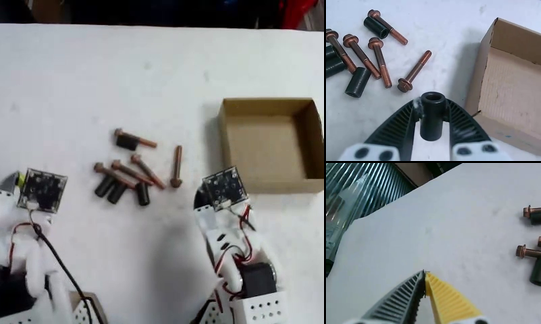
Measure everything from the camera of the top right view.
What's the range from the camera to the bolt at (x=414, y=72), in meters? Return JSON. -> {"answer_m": 0.199}
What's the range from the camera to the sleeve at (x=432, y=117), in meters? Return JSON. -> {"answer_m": 0.116}
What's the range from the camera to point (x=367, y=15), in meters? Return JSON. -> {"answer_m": 0.250}
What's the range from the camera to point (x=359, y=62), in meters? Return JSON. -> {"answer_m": 0.204}
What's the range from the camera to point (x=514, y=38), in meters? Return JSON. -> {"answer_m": 0.225}
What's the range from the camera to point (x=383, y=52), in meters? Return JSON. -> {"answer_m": 0.220}
